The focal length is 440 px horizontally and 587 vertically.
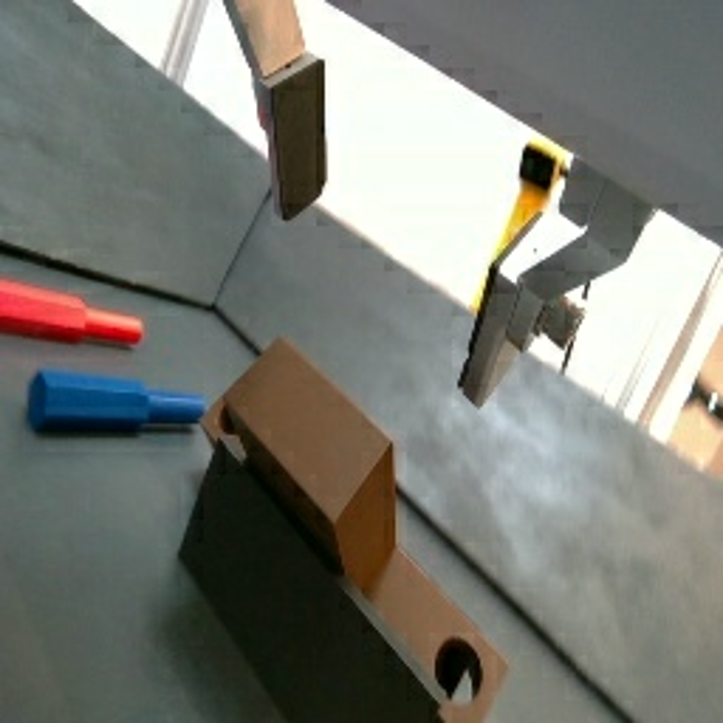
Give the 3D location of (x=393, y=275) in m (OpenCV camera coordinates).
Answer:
(0.050, -0.081, 0.537)

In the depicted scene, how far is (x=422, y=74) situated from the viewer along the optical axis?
2.246 ft

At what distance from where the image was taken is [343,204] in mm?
744

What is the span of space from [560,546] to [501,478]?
0.06 meters

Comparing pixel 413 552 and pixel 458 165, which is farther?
pixel 458 165

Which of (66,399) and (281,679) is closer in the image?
(281,679)

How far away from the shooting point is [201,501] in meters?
0.20

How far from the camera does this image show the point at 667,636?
32.9 cm

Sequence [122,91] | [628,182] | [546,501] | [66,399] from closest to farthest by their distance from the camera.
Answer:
1. [628,182]
2. [66,399]
3. [546,501]
4. [122,91]

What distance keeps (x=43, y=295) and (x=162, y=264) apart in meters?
0.20

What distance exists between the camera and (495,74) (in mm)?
66

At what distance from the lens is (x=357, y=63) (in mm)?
735

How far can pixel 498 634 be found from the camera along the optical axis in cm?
31.0

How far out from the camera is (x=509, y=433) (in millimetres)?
425

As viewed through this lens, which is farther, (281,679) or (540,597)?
(540,597)

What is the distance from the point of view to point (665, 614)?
33.7 cm

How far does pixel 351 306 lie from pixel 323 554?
365 mm

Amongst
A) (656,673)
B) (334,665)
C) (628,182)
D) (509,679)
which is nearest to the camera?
(628,182)

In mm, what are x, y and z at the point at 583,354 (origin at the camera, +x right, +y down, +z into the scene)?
(279, -9, 533)

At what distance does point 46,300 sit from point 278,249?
321mm

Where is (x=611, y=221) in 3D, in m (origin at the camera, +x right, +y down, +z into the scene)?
(0.050, -0.021, 0.084)

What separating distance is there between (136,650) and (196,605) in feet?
0.10

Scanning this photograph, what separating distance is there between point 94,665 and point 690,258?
58.8 cm
